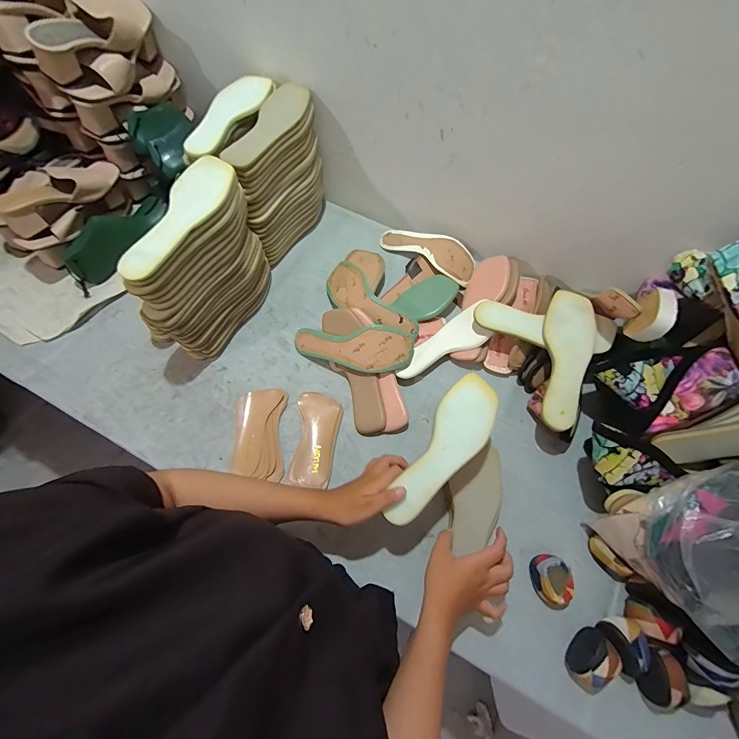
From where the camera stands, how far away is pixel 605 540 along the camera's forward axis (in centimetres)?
52.2

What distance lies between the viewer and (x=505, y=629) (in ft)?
1.662

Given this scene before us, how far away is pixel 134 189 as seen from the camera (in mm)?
819

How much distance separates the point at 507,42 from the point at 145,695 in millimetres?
737

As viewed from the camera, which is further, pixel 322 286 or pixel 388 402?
pixel 322 286

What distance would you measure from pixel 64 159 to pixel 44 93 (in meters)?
0.154

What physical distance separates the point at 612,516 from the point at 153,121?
1.114 metres

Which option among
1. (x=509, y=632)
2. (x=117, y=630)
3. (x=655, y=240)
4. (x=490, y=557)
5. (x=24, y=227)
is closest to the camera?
(x=117, y=630)

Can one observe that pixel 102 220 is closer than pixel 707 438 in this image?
No

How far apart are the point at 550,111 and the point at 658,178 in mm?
194

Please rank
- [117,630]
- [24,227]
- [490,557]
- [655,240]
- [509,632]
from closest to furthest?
[117,630], [490,557], [509,632], [655,240], [24,227]

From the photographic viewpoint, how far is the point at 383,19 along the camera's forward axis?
1.728 ft

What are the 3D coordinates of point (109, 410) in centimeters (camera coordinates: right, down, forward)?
(-45.6, 7.2, 61.5)

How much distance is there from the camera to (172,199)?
0.524 m

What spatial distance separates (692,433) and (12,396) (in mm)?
1865

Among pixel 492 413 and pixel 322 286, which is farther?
pixel 322 286

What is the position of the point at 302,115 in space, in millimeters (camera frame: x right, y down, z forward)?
(-122, -465, 642)

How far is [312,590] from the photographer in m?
0.268

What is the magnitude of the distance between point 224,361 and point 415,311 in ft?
1.283

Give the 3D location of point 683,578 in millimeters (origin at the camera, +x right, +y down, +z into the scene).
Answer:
(377, 251, 421)

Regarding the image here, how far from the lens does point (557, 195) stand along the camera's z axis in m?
0.606

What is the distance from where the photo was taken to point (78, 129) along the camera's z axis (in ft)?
2.366

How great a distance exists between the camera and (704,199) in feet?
1.710
